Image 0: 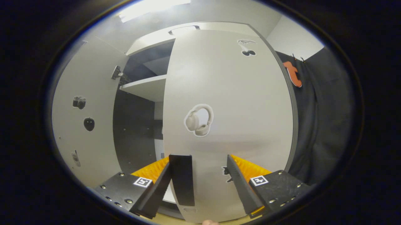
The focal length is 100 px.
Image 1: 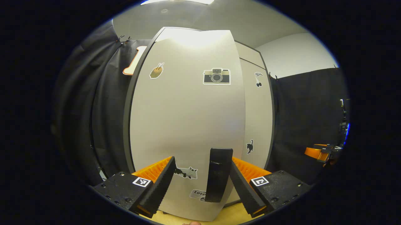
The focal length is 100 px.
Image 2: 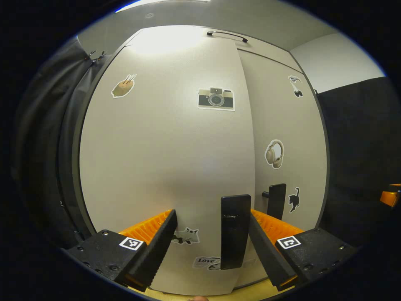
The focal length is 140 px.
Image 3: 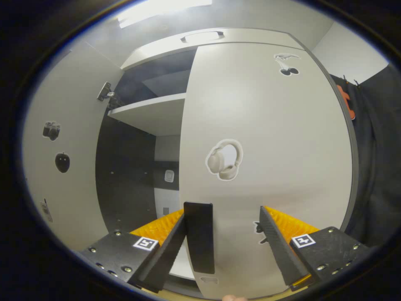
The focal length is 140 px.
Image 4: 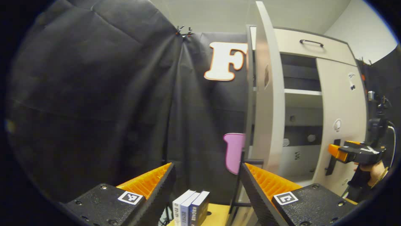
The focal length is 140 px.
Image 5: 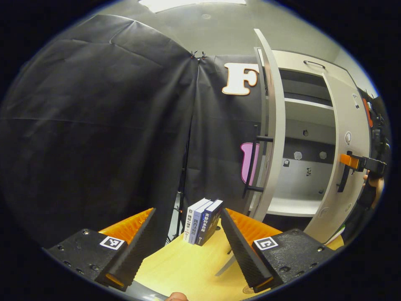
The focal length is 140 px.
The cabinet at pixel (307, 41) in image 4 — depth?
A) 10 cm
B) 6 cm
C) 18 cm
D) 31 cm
D) 31 cm
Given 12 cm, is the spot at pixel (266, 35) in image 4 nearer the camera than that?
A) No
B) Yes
A) No
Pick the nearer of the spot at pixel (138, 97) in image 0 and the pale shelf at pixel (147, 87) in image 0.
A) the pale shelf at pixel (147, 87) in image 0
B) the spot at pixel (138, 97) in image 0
A) the pale shelf at pixel (147, 87) in image 0
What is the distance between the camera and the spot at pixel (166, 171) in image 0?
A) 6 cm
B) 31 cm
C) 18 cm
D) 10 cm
D) 10 cm
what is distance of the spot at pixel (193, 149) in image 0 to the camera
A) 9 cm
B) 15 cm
B) 15 cm
